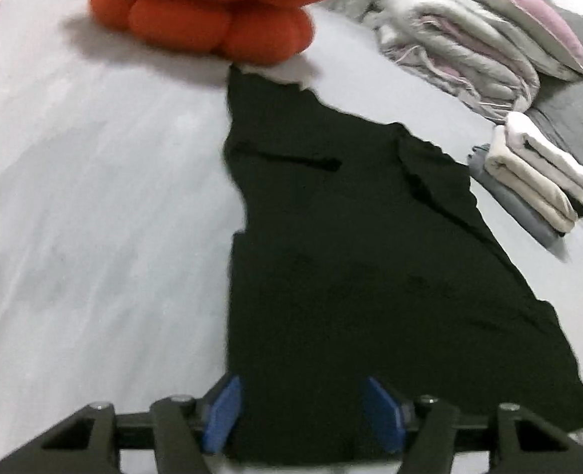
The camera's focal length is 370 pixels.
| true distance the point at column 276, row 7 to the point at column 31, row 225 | 43.7 cm |
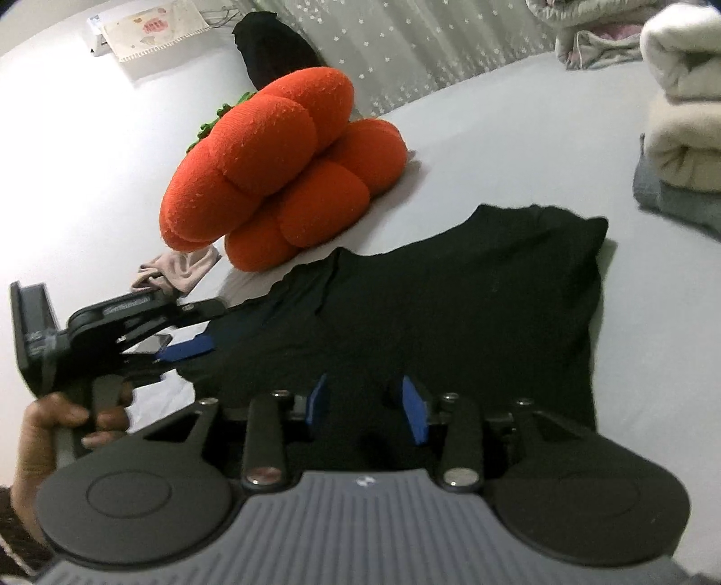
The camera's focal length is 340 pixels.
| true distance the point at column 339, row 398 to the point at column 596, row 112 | 43.6 cm |
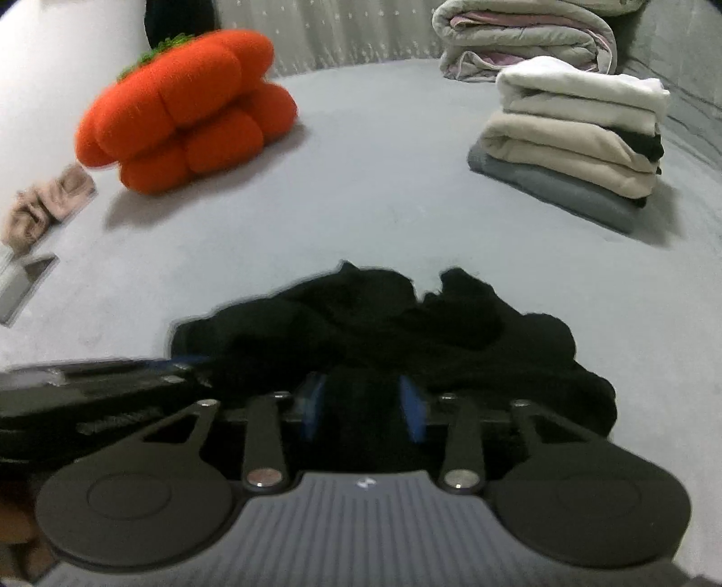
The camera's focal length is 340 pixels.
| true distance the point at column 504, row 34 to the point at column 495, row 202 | 66.5 cm |
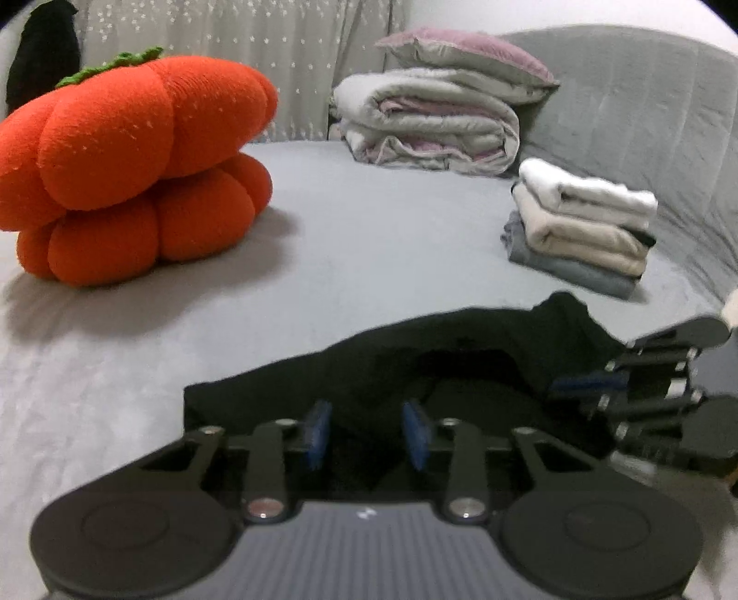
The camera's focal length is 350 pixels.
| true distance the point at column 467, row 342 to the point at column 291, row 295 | 16.0 cm |
